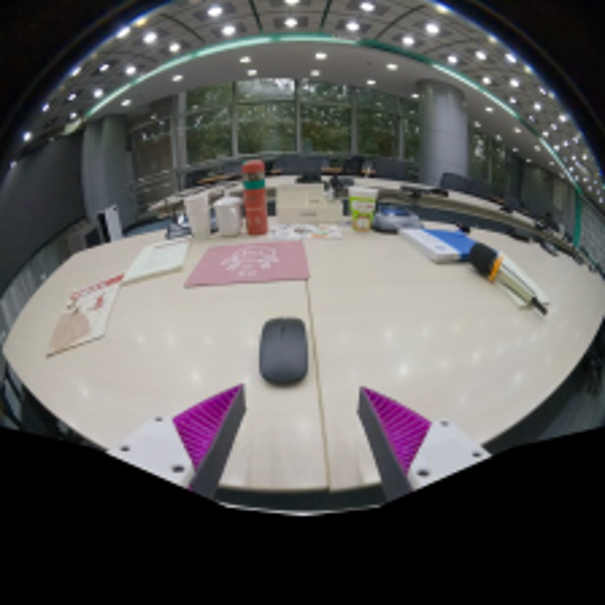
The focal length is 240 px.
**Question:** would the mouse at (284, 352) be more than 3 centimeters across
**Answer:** Yep

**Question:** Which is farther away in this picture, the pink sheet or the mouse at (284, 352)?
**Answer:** pink sheet

